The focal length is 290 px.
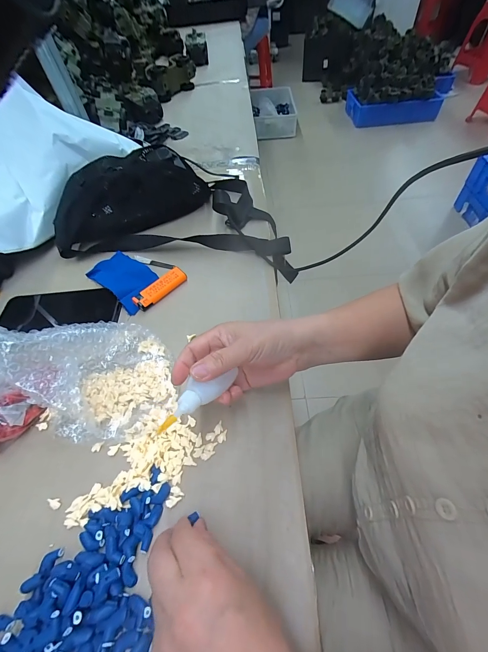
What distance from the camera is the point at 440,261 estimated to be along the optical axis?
0.296 meters

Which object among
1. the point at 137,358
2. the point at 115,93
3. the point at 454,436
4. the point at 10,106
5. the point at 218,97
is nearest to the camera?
the point at 454,436

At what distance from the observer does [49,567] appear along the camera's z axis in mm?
232

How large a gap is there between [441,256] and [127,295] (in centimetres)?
37.8

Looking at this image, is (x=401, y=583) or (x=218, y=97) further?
(x=218, y=97)

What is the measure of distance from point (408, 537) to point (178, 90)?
4.153 feet

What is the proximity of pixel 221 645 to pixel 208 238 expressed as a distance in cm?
42.8

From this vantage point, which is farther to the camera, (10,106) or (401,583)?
(10,106)

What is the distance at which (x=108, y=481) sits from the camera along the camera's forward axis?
272 mm

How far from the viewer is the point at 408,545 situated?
21.3 cm

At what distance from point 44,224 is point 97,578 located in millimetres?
487

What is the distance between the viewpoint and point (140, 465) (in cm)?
26.9

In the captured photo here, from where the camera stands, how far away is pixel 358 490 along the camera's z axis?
0.286 meters

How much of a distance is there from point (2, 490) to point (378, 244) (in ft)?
6.837

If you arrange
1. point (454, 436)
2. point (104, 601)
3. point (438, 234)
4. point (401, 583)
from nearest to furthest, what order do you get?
point (454, 436) → point (104, 601) → point (401, 583) → point (438, 234)

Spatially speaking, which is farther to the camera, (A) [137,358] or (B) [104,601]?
(A) [137,358]

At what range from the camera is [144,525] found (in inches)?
9.51

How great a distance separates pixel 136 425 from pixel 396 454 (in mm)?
241

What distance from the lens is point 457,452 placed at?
0.182 m

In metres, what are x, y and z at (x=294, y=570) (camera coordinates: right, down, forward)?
(0.040, 0.195, 0.227)

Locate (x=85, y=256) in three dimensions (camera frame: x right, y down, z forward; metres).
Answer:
(-0.261, -0.115, 0.473)

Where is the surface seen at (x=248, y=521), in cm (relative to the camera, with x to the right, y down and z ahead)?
(0.4, 17.0, 24.8)

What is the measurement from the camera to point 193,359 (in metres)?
0.280
